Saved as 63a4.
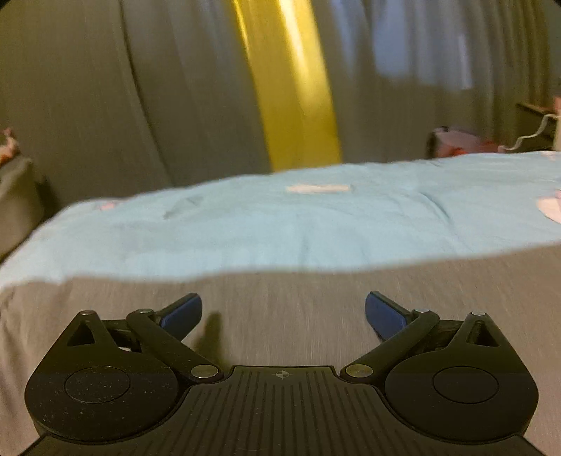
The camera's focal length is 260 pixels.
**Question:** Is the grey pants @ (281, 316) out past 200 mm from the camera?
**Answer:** No.

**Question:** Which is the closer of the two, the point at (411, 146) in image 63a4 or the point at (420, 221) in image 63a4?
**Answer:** The point at (420, 221) in image 63a4.

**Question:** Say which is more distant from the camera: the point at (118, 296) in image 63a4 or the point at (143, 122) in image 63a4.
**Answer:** The point at (143, 122) in image 63a4.

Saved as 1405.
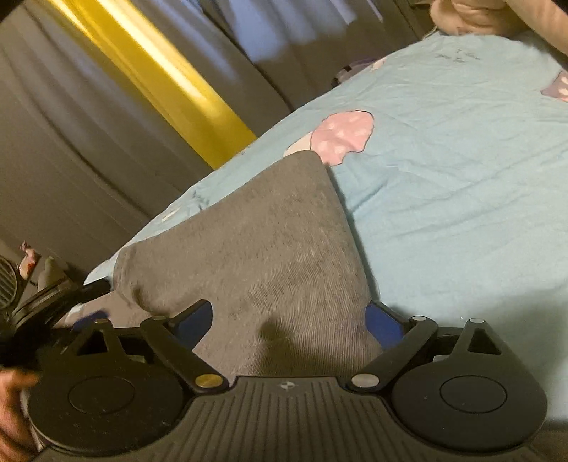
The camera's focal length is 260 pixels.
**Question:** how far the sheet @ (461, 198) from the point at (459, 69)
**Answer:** 244 mm.

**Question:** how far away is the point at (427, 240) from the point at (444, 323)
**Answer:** 61 mm.

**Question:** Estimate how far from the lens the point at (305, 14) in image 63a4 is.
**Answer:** 677 mm.

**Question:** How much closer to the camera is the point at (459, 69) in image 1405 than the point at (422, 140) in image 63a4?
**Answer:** 721 mm.

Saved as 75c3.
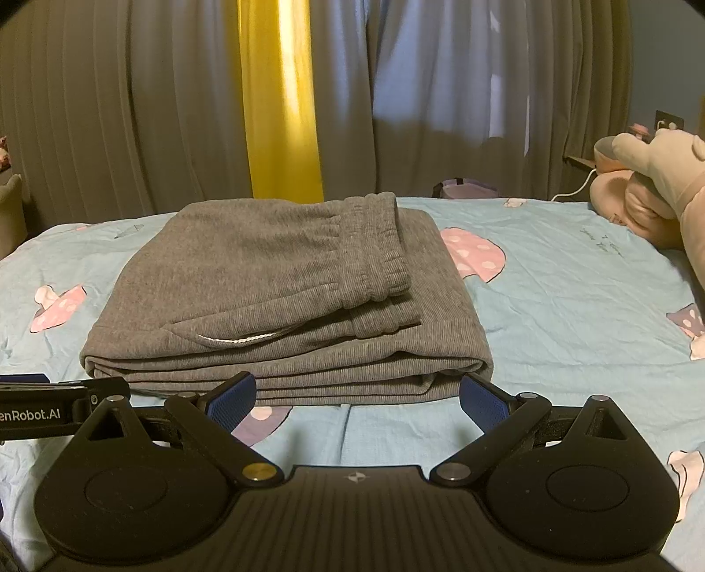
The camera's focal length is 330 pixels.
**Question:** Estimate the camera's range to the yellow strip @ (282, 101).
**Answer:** 929 mm.

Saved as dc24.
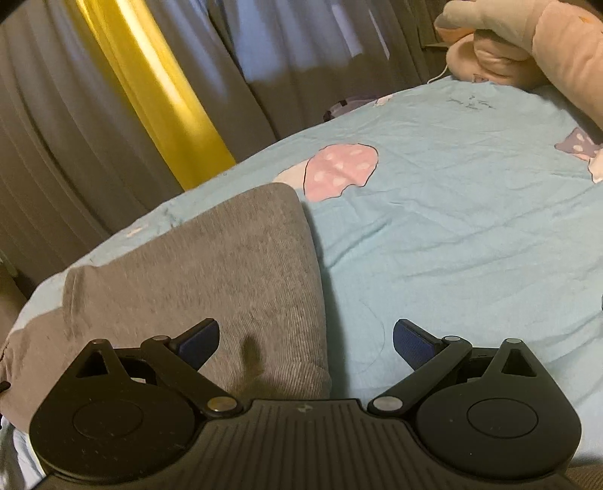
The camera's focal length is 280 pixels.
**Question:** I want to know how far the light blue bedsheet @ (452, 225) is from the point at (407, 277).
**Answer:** 62 mm.

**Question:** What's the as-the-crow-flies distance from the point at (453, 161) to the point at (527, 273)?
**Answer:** 154 mm.

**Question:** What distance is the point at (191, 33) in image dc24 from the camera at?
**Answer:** 699 mm.

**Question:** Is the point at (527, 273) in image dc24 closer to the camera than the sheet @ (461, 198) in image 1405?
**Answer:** Yes.

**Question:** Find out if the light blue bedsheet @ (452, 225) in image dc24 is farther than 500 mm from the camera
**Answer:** No.

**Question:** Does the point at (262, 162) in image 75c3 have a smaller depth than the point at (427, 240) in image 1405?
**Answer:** No.

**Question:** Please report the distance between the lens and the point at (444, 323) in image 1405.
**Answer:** 128 mm.

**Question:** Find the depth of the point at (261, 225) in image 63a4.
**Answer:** 208 mm.

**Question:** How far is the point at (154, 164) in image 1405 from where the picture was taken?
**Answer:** 1073 mm.

